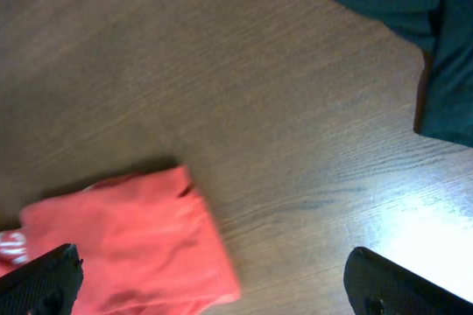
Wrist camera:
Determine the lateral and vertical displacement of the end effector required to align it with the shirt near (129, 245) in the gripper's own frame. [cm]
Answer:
10.5 cm to the left and 17.4 cm down
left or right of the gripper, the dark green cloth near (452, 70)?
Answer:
Right
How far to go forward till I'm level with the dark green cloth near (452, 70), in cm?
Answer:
19.0 cm
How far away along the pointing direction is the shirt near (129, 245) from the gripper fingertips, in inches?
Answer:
7.9 in
